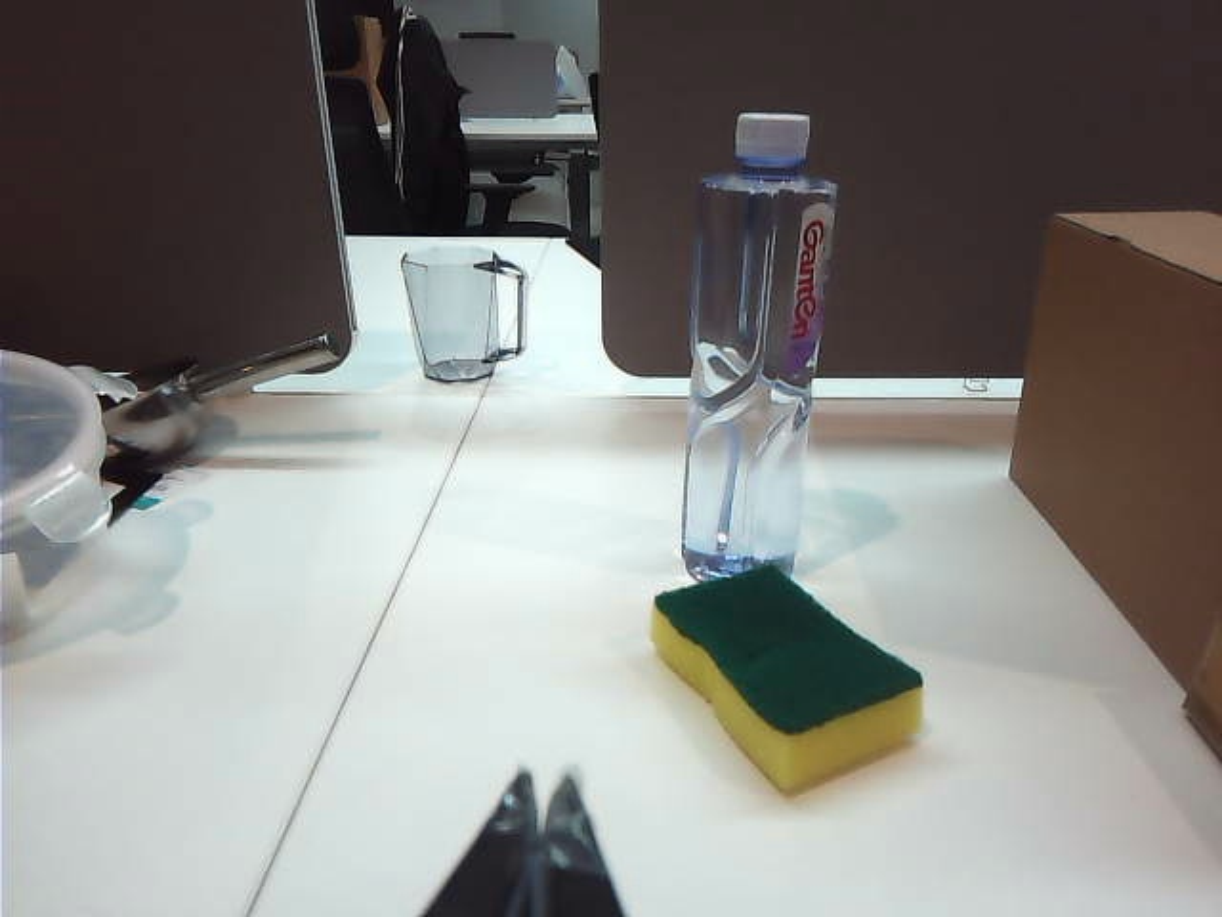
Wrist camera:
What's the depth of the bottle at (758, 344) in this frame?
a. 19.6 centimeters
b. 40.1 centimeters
b. 40.1 centimeters
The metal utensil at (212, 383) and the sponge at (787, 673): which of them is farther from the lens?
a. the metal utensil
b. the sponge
a. the metal utensil
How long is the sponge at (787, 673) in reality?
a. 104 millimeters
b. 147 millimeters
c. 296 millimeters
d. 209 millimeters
a. 104 millimeters
